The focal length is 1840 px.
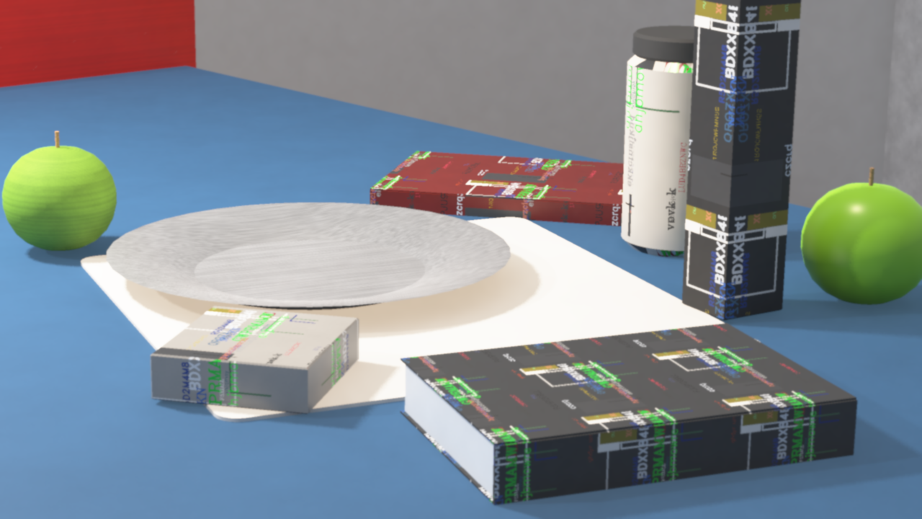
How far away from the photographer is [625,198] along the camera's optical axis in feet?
3.86

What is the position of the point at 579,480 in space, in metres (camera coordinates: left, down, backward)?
(-0.051, 0.095, -0.787)

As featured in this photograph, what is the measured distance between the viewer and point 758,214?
1023 millimetres

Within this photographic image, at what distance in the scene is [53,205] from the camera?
3.672 ft

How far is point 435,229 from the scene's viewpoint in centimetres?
116.9

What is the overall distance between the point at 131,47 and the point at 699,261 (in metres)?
0.93

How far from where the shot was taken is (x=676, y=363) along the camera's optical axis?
87.3cm

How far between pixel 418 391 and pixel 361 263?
27.0cm

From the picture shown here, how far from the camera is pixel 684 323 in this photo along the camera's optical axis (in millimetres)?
1023

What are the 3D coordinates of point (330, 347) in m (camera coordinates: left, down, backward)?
(0.064, 0.043, -0.900)

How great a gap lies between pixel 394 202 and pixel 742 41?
1.171ft

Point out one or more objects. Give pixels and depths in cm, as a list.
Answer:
- plate (308, 255): 113.7 cm
- book (506, 187): 128.4 cm

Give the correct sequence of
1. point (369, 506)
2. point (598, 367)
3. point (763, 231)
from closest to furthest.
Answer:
point (369, 506), point (598, 367), point (763, 231)

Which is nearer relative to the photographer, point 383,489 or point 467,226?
point 383,489

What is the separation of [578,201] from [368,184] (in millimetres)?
184

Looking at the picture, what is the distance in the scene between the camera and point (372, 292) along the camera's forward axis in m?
1.06

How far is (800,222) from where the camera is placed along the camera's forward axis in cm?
126.0

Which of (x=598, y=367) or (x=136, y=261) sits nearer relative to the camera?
(x=598, y=367)
